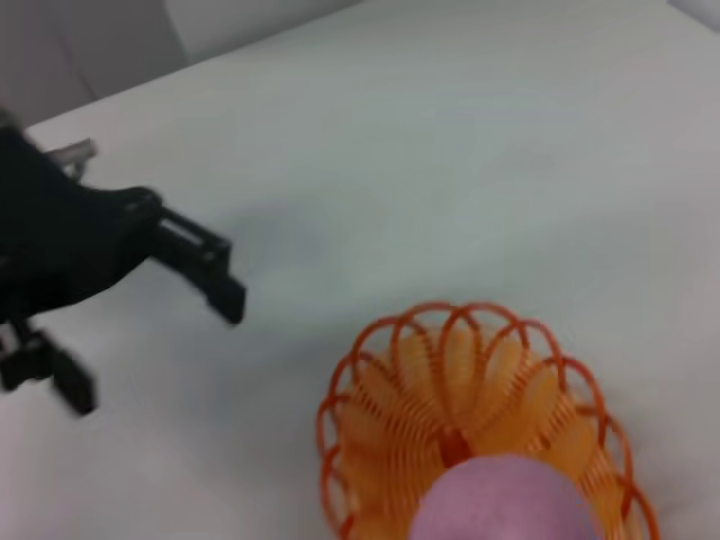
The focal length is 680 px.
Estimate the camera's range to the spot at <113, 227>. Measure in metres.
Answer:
About 0.274 metres
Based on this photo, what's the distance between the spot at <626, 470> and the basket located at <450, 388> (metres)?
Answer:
About 0.085 metres
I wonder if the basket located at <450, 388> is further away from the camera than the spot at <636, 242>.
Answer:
No
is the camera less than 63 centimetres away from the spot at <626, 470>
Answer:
Yes
